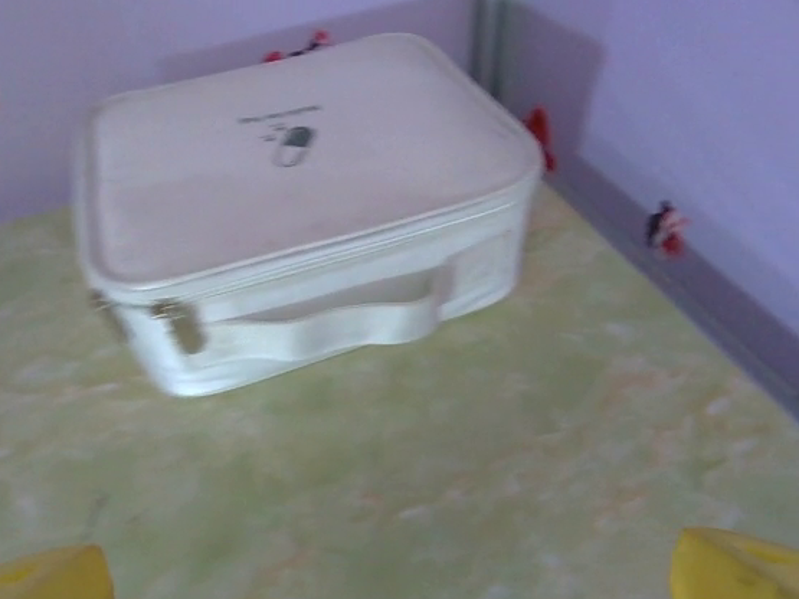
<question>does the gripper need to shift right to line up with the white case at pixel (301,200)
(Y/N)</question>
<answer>N</answer>
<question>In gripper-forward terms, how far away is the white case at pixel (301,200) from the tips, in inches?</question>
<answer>9.4in</answer>
